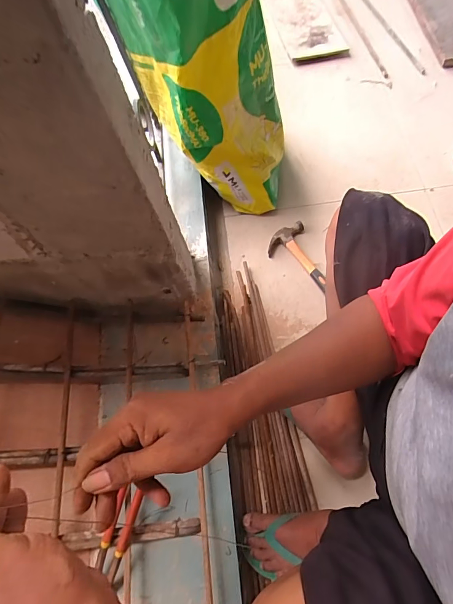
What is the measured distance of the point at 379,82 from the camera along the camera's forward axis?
1147mm

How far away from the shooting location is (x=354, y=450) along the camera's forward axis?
622 mm

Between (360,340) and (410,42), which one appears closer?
(360,340)

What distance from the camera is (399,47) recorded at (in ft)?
3.916

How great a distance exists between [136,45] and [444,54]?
0.981 meters

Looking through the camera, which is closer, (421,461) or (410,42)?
(421,461)

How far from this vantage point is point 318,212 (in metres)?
0.979

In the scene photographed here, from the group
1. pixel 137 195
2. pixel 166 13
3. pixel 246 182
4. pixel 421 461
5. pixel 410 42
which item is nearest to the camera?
pixel 421 461

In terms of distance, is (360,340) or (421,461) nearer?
(421,461)

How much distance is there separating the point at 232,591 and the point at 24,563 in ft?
1.589

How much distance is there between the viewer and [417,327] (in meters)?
0.335

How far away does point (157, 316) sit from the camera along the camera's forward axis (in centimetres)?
79.0

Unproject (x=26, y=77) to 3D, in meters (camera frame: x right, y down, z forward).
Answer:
(-0.177, -0.204, 0.395)

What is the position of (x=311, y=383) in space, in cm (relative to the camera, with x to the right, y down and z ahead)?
(9.1, 8.6, 36.6)

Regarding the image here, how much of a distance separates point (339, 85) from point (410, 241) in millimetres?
888

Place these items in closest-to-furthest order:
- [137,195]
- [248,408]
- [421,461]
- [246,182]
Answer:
[421,461], [248,408], [137,195], [246,182]

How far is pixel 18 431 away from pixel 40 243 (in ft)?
1.063

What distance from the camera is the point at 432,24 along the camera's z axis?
1.173m

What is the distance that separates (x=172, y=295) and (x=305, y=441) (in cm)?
40.9

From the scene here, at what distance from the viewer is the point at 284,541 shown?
1.947 ft

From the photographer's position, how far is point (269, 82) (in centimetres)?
81.7

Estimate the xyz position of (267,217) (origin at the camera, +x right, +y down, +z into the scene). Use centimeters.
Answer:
(12.2, -21.7, 99.4)

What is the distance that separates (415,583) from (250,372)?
0.244 metres
